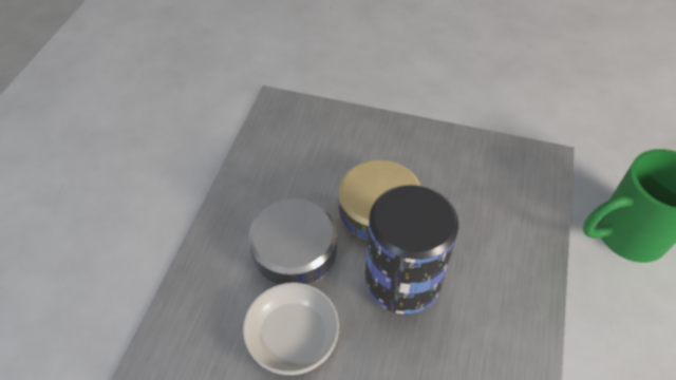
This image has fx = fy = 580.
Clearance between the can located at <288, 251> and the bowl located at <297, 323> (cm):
0.5 centimeters
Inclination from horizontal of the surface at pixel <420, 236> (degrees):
0 deg
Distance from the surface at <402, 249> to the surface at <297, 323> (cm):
13.8 centimeters
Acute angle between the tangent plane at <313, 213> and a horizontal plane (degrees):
0 deg
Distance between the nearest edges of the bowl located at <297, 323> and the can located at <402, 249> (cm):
4.0 centimeters
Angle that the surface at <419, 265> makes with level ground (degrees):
90 deg
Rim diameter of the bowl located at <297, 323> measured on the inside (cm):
8.1 centimeters
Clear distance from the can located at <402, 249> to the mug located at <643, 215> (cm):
13.7 centimeters
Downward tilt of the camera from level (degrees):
53 deg
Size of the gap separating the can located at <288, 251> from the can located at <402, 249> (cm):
3.2 centimeters
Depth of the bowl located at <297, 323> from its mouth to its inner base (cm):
1.7 centimeters
